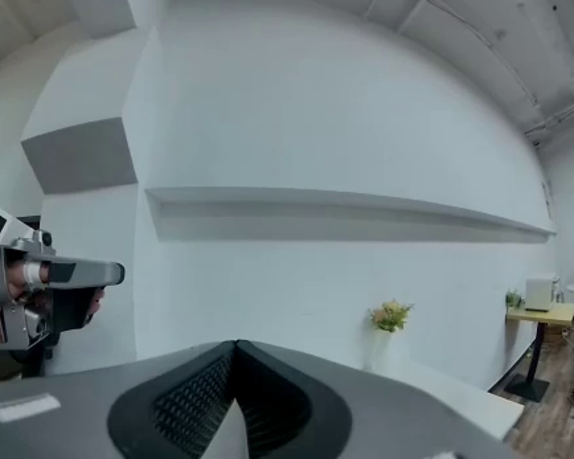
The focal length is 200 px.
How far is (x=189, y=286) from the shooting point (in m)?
0.66

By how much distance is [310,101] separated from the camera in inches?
30.12

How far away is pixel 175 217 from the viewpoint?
2.259ft

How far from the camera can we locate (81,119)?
0.34 metres

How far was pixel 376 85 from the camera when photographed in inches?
36.39

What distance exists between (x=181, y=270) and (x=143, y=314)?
0.713 ft

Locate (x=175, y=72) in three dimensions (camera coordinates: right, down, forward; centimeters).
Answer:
(-42.6, -67.9, 63.8)

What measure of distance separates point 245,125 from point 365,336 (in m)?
0.98

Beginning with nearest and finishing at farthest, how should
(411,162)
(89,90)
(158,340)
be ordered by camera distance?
(89,90) → (158,340) → (411,162)

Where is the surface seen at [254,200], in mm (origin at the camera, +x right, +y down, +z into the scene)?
(-122, -113, 758)

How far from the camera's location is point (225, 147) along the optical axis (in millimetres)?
622

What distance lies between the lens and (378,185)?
30.10 inches

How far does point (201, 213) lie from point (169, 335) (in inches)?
19.26

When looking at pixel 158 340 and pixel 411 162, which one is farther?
pixel 411 162

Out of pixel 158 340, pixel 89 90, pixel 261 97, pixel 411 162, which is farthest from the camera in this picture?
pixel 411 162

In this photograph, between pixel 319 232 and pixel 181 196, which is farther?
pixel 319 232

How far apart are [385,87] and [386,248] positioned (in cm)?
82.9

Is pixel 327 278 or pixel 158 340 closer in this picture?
pixel 158 340

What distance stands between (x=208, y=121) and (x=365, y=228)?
0.78m

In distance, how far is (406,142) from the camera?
2.885ft

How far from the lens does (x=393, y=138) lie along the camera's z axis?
2.807ft

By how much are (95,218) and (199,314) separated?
19.23 inches

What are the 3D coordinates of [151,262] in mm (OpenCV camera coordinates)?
(-455, 109, 567)
